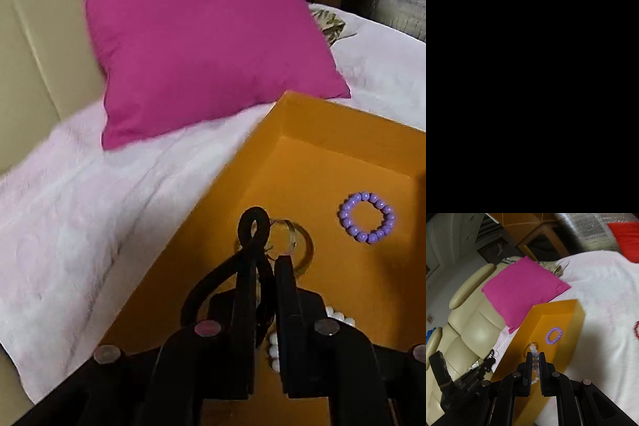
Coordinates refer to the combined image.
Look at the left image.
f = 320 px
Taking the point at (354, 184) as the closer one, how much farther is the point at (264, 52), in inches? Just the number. 2.7
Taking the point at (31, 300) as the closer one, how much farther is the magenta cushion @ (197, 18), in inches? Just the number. 3.3
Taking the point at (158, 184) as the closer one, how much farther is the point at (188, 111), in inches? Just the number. 2.0
